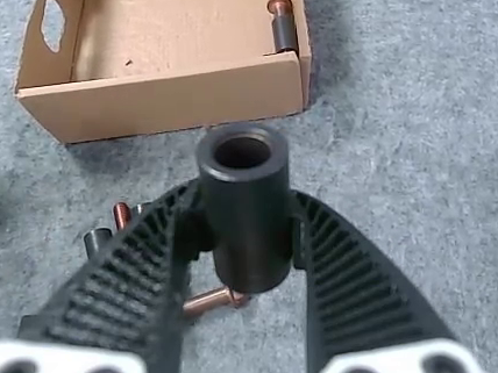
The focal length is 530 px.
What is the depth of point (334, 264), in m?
0.104
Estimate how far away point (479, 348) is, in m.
0.295
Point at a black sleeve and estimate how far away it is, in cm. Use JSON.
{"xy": [246, 207], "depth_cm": 11.4}
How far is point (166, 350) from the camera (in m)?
0.087
